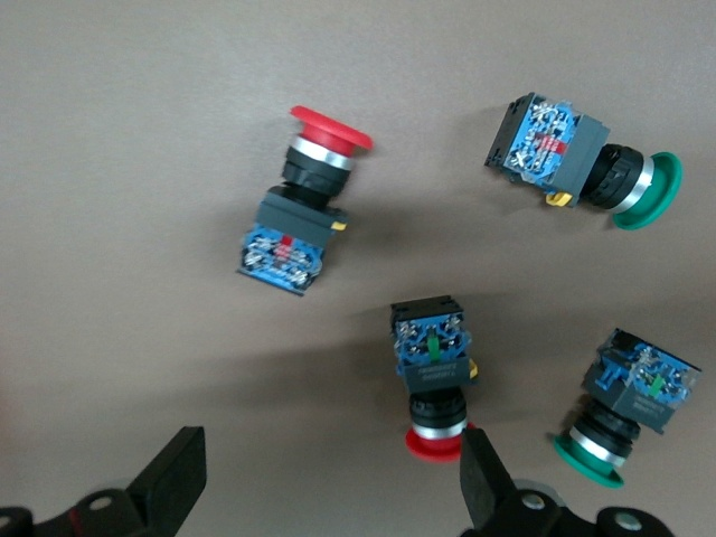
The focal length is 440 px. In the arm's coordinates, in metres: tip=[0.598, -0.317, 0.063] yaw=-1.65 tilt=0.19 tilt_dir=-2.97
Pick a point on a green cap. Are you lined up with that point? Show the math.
Green cap: pixel (660, 195)
Going straight down, the gripper lands at: (335, 352)
Offset right in the picture ≈ 0.152 m
Offset up in the picture ≈ 0.083 m
Picture right, in the arm's axes = (cos(yaw), sin(yaw)) = (cos(-1.65), sin(-1.65)) = (-0.079, -0.997)
Picture up, in the arm's axes = (-sin(yaw), cos(yaw)) = (0.997, -0.079)
Move = offset right × picture right + offset up × picture up = 0.152 × (-0.079, -0.997) + 0.083 × (0.997, -0.079) = (0.071, -0.158) m
Goal = tip + move = (0.598, -0.317) + (0.071, -0.158) = (0.669, -0.475) m
Distance to move = √(0.071² + (-0.158)²) = 0.173 m
Lined up (within 0.02 m)? 0.173 ≥ 0.02, so no
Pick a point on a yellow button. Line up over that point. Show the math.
Yellow button: pixel (557, 200)
Going straight down, the gripper lands at: (335, 352)
Offset right in the picture ≈ 0.107 m
Offset up in the picture ≈ 0.081 m
Picture right, in the arm's axes = (cos(yaw), sin(yaw)) = (cos(-1.65), sin(-1.65)) = (-0.079, -0.997)
Picture up, in the arm's axes = (-sin(yaw), cos(yaw)) = (0.997, -0.079)
Move = offset right × picture right + offset up × picture up = 0.107 × (-0.079, -0.997) + 0.081 × (0.997, -0.079) = (0.072, -0.113) m
Goal = tip + move = (0.598, -0.317) + (0.072, -0.113) = (0.670, -0.430) m
Distance to move = √(0.072² + (-0.113)²) = 0.134 m
Lined up to begin with (within 0.02 m)? 0.134 ≥ 0.02, so no
